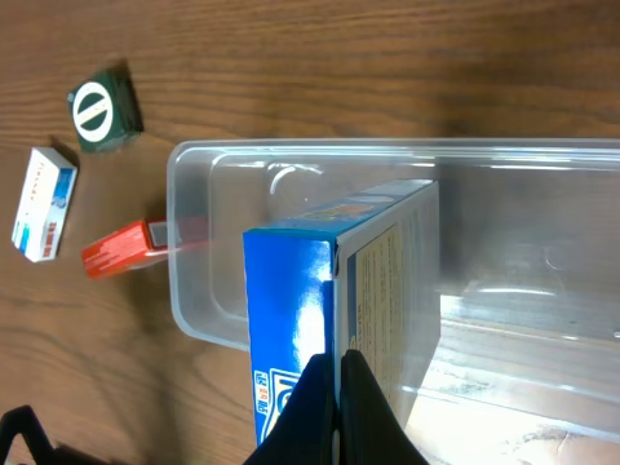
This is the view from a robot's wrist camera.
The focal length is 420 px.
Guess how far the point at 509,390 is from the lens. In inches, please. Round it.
~11 in
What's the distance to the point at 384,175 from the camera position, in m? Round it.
~0.31 m
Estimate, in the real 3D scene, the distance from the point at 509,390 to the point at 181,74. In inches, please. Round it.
~15 in
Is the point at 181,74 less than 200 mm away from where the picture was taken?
No
